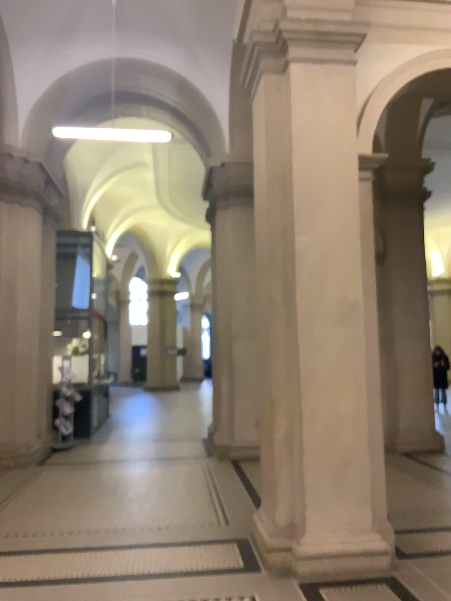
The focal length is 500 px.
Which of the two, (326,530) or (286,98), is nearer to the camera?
(326,530)

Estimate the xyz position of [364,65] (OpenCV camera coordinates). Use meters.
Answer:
(1.21, -1.98, 4.38)

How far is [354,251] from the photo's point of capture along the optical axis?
4.03m

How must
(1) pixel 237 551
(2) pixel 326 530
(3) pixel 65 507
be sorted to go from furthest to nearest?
(3) pixel 65 507 → (1) pixel 237 551 → (2) pixel 326 530

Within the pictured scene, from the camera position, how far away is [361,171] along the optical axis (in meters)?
4.12

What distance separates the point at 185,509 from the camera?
4879 millimetres

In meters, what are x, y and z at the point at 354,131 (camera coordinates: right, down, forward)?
(1.08, -1.35, 4.18)

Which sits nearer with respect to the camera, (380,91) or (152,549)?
(152,549)

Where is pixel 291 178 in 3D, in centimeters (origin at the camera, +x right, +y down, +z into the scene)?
(53, -91, 399)

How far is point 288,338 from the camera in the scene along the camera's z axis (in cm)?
394

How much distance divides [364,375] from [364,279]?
77cm

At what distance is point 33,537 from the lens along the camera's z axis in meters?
4.25

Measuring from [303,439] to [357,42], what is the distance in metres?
3.25

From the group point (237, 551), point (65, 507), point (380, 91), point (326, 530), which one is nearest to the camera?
point (326, 530)

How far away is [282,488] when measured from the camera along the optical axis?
394 cm

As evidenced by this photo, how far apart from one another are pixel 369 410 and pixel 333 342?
0.65 meters

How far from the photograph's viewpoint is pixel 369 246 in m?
4.15

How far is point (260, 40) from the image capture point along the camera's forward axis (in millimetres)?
4348

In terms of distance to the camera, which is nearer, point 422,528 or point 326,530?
point 326,530

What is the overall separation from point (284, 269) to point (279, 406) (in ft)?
3.58

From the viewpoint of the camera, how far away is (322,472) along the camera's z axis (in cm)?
376

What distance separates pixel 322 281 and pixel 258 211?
961mm

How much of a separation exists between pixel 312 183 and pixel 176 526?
3185 mm
